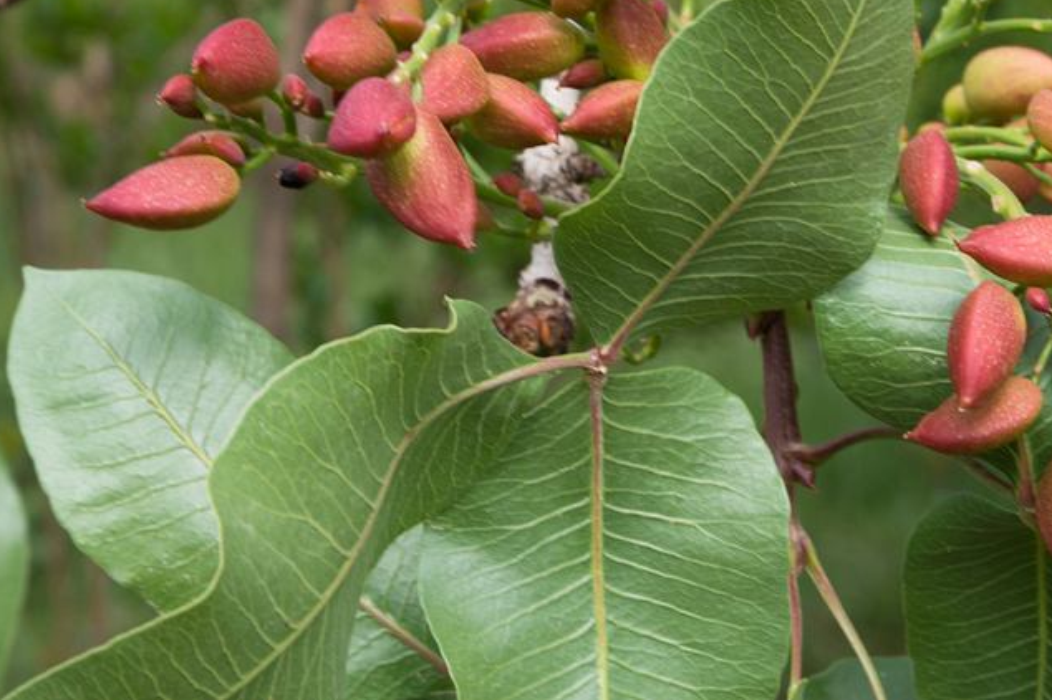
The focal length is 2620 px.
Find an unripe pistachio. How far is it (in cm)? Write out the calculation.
Position in the image: (169, 194)
Opposite edges: (86, 209), (239, 181)
Size in the image = √((239 - 86)² + (209 - 181)²) = 156 px
True size ≈ 2.1 cm
Depth = focal length × true size / size in the image = 2620 × 2.1 / 156 = 35.3 cm
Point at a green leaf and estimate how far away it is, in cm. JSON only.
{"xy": [762, 131], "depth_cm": 34.3}
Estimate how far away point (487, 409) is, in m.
0.352
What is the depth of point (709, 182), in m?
0.346
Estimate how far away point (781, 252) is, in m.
0.354
